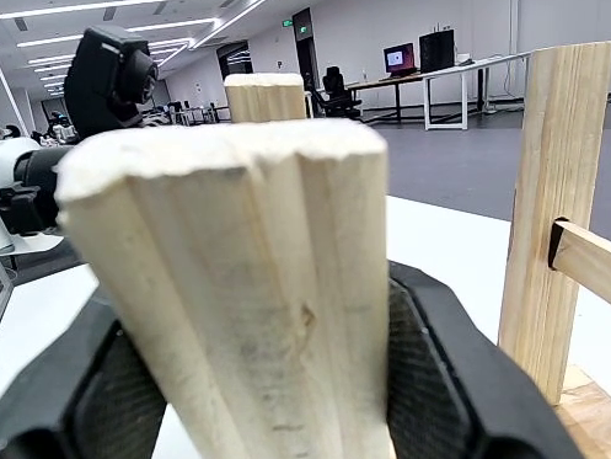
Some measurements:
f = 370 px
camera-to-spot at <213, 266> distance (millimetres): 58
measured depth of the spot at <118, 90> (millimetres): 178
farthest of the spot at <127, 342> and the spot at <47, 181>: spot at <47, 181>
